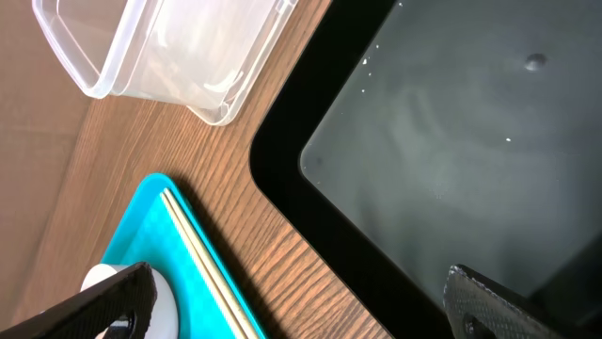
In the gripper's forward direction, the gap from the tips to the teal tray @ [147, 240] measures 20 cm.
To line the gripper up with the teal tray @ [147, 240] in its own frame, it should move 17 cm to the left and 14 cm down.
